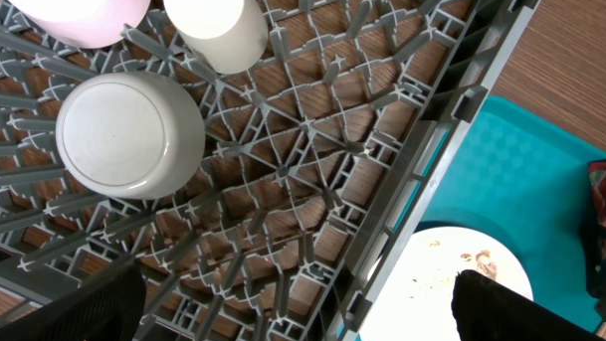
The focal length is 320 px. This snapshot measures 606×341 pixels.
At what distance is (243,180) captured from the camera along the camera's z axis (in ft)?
1.13

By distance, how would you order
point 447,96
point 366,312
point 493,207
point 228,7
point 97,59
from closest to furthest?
point 228,7, point 366,312, point 447,96, point 97,59, point 493,207

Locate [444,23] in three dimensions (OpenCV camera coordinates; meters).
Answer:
(0.143, -0.149, 0.326)

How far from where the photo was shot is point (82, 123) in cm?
24.8

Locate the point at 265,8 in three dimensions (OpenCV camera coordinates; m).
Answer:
(-0.038, -0.163, 0.323)

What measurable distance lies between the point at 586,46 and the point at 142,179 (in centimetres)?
46.0

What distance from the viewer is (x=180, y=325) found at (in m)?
0.35

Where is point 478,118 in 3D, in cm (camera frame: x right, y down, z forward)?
(18.7, -5.5, 34.6)

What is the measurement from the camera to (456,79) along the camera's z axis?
30.3 centimetres

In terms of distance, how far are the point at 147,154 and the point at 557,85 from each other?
415mm

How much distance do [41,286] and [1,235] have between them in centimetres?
8.1

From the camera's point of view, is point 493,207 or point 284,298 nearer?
point 284,298

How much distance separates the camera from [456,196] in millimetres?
353

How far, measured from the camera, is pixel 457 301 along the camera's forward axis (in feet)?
0.31

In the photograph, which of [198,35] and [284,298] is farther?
[284,298]

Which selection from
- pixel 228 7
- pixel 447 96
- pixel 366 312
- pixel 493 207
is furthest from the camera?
pixel 493 207

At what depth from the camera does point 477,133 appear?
0.35 m

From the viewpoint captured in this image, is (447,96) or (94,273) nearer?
(447,96)

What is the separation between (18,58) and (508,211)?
1.806 feet

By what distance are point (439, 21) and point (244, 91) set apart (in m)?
0.21

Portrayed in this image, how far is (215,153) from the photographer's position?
0.33 meters

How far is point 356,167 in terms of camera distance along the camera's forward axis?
0.34 meters

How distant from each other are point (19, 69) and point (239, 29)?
0.877 ft
